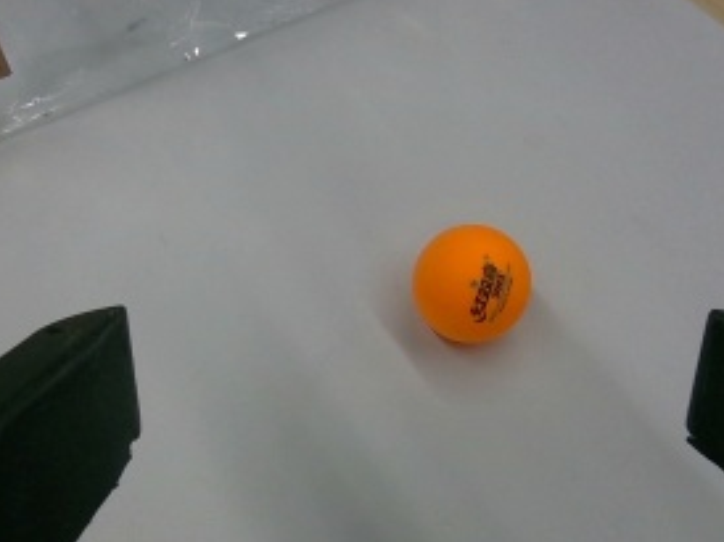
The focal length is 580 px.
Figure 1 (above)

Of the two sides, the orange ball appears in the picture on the right.
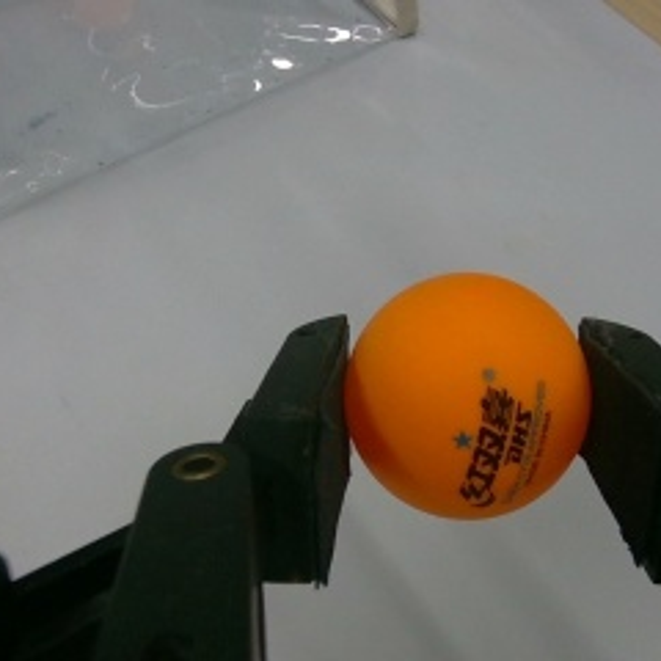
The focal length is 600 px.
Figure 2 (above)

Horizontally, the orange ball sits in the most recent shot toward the right.
